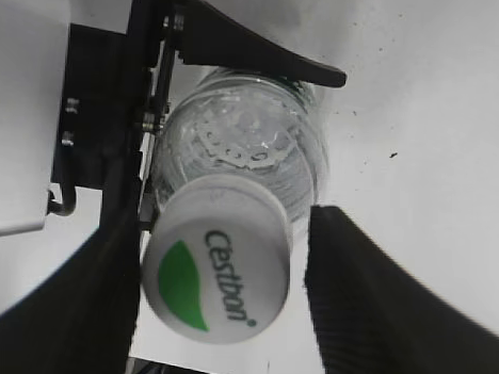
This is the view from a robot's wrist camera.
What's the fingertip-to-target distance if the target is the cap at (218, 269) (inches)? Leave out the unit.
0.5

